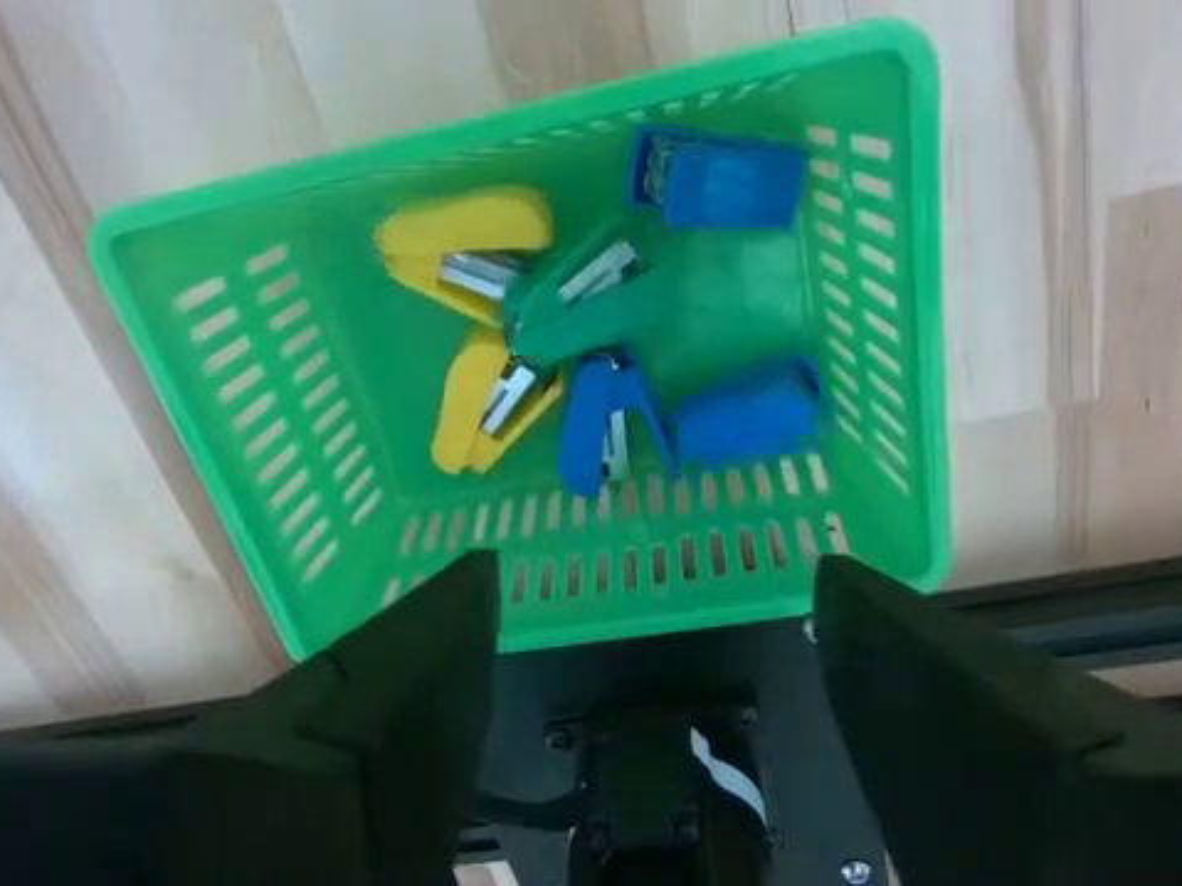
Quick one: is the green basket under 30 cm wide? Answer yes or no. yes
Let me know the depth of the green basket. ~16.1 cm
